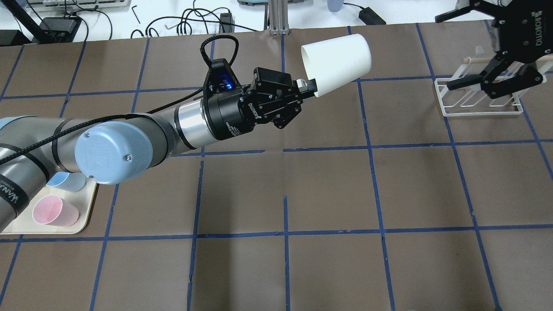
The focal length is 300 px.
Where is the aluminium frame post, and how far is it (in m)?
(278, 9), 0.971 m
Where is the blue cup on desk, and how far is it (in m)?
(334, 5), 1.180 m
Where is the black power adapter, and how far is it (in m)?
(370, 17), 1.152 m
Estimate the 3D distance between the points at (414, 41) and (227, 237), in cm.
87.9
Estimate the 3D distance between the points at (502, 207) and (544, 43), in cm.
56.5
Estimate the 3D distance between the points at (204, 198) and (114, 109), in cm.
45.2
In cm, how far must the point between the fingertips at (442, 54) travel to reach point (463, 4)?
6.1
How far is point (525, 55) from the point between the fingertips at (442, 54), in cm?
9.3
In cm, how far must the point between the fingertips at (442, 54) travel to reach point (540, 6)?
10.7
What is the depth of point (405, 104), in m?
0.925
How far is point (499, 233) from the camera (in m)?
0.760
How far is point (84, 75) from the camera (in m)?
1.044
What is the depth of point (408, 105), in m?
0.920
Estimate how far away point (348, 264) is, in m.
0.746
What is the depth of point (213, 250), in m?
0.777
